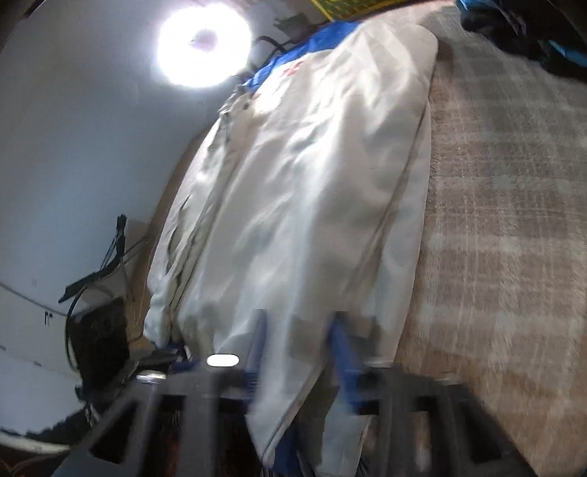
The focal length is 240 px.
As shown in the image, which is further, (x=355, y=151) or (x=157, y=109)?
(x=157, y=109)

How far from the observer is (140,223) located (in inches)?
82.76

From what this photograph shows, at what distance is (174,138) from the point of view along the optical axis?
2.235 m

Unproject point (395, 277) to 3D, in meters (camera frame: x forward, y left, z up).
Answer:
(0.106, -0.048, -0.018)

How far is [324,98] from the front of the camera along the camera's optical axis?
20.6 cm

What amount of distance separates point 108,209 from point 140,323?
1250 mm

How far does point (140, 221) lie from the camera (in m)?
2.098

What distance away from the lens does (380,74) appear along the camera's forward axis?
166mm

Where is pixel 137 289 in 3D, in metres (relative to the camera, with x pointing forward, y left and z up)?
(1.610, 1.254, -0.394)

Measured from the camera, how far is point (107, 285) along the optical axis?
170.5cm

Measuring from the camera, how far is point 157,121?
1.982 m

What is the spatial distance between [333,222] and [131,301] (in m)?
2.150

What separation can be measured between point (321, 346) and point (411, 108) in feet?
0.529

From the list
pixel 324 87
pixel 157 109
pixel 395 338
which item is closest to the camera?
pixel 395 338

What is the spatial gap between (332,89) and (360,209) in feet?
0.511

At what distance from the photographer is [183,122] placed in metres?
2.058

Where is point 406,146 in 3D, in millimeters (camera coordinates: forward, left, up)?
(129, -69, 58)

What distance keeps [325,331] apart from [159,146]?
2710 mm

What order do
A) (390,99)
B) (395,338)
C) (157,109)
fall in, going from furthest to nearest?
(157,109) > (390,99) > (395,338)

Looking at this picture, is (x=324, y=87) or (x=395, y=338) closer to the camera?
(x=395, y=338)

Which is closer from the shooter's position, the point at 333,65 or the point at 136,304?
the point at 333,65

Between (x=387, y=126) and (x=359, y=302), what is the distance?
11.4 cm

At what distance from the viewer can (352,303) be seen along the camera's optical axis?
0.114 meters
